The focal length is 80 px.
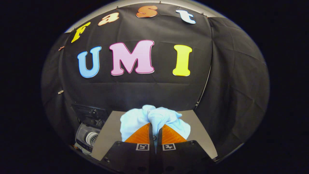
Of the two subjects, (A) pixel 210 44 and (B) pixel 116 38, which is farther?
(A) pixel 210 44

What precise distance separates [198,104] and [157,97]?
448 millimetres

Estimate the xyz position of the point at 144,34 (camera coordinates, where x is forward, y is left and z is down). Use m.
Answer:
(0.455, 0.095, -0.489)

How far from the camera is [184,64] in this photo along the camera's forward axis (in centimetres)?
57.7

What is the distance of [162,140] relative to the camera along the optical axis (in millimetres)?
84

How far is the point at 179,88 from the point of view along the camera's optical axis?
0.654m

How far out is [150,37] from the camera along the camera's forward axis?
470 mm

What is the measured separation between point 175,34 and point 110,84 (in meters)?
0.709

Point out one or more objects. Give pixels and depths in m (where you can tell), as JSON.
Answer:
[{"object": "small washing machine", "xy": [88, 137]}, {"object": "bunched pale blue cloth", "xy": [156, 118]}, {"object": "grey table", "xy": [108, 140], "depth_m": 0.202}]

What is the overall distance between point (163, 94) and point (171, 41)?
509 mm

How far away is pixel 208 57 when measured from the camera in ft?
1.835

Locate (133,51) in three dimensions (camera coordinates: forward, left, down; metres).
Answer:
(0.505, 0.175, -0.334)

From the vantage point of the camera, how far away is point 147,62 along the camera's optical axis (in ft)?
1.811

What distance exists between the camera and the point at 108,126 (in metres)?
0.258

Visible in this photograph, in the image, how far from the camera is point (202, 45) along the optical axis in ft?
1.677

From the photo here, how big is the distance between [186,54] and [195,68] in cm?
15.4

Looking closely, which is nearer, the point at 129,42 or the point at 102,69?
the point at 129,42
